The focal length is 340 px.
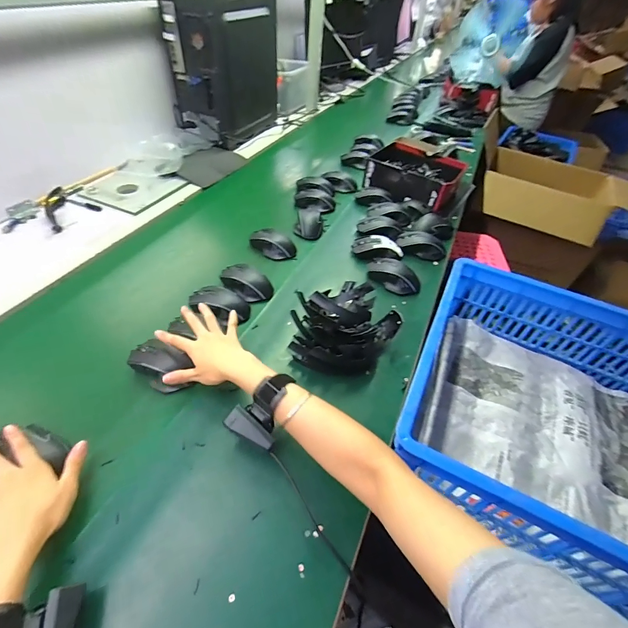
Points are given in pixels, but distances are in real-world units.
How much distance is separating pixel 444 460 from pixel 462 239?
1.195 metres

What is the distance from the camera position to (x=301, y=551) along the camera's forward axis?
1.291ft

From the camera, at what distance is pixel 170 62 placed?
101.1 centimetres

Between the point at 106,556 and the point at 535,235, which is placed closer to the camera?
the point at 106,556

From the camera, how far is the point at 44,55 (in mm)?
787

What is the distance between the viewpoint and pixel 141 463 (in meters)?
0.444

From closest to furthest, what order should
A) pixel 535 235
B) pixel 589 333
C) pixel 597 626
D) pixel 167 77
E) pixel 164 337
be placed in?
pixel 597 626 < pixel 164 337 < pixel 589 333 < pixel 167 77 < pixel 535 235

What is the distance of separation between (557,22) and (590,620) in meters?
2.770

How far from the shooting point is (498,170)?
6.185ft

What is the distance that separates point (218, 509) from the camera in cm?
41.6

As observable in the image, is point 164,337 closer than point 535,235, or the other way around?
point 164,337

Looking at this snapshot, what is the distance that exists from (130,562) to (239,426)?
183 mm

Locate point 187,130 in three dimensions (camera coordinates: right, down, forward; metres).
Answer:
(-0.421, -0.608, 1.121)

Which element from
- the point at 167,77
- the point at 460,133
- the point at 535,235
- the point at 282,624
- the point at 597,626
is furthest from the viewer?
the point at 535,235

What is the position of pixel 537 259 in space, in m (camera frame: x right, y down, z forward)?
(1.099, -0.269, 1.690)

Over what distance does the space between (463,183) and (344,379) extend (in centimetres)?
89.6

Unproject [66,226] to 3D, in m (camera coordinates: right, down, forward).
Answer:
(-0.589, -0.208, 0.796)

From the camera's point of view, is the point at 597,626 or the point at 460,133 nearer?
the point at 597,626

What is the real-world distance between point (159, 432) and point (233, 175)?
0.815 m

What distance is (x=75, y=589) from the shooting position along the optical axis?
1.067 ft

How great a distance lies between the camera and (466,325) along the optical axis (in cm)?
77.3

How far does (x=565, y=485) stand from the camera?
1.937ft

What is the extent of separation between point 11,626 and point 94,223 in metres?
0.770
